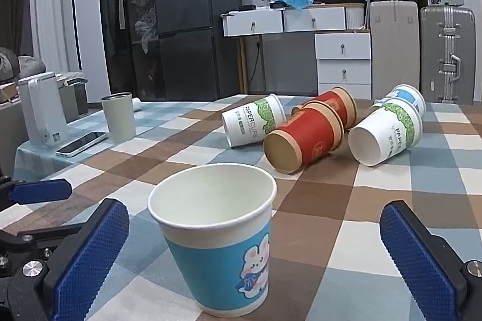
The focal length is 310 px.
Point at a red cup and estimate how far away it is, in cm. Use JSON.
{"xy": [310, 135], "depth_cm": 35.0}
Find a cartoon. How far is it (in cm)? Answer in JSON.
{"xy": [255, 270], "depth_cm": 15.9}
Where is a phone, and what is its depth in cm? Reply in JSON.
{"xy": [72, 149], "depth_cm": 74.3}
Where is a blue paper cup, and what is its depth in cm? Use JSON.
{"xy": [211, 211], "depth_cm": 19.3}
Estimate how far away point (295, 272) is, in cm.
20.3
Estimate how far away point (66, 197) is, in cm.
23.3
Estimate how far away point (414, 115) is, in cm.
35.4
